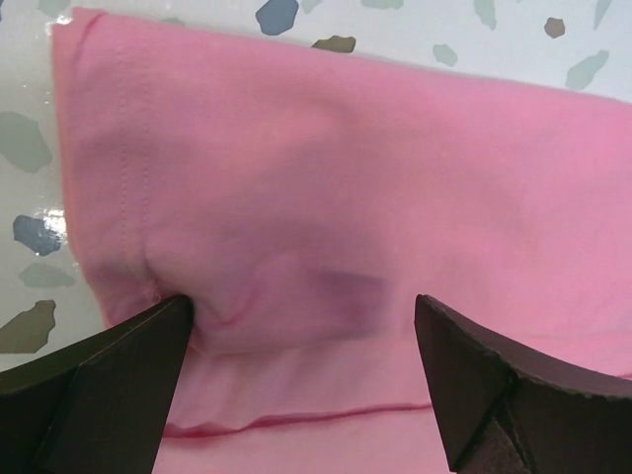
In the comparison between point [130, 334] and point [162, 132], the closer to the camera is point [130, 334].
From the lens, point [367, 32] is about 14.2 cm away.
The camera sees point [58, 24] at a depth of 11.9 cm.
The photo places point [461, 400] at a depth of 10.1 cm.
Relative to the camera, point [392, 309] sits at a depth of 17.5 cm.
